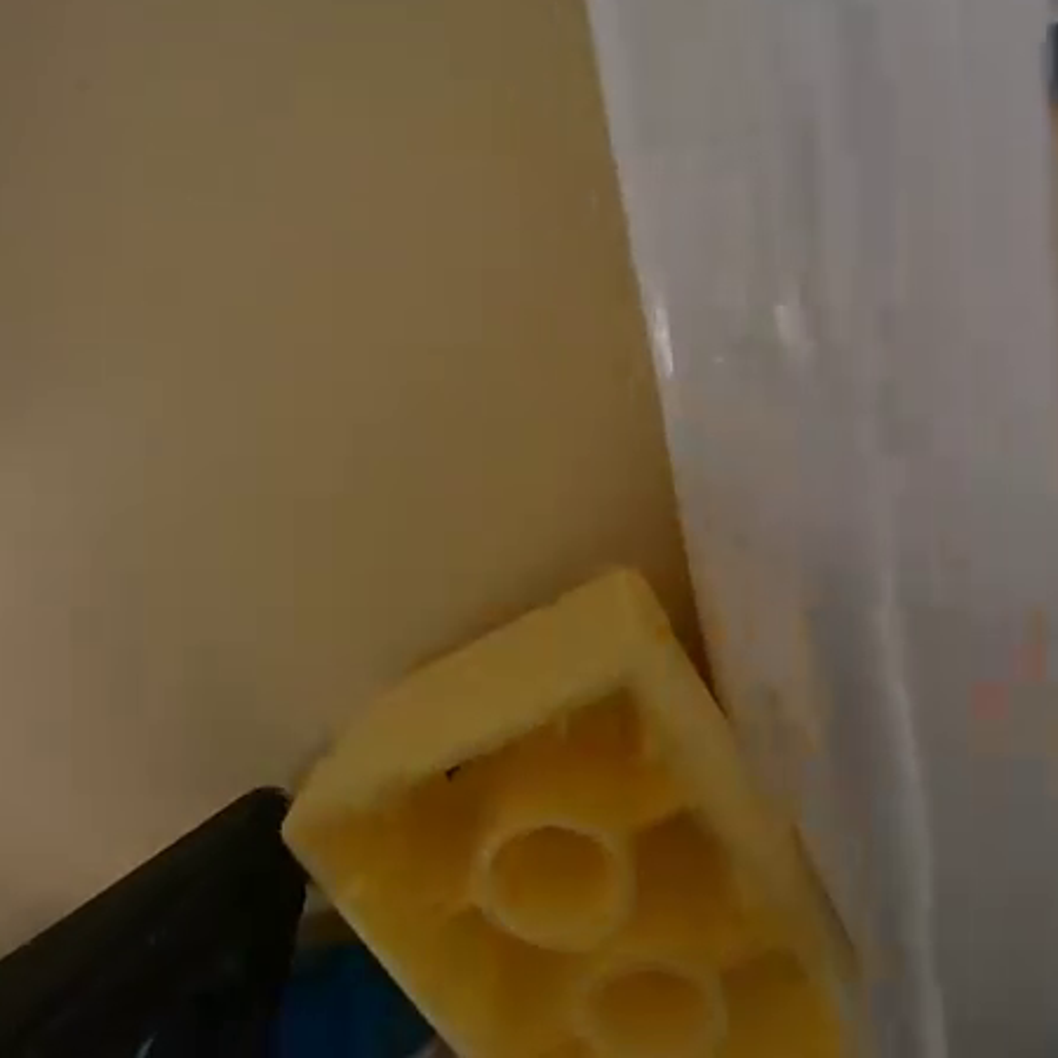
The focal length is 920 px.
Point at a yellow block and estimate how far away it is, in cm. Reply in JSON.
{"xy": [556, 927], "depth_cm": 7.1}
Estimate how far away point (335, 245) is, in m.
0.082
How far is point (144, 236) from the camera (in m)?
0.083
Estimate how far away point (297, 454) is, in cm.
8.8
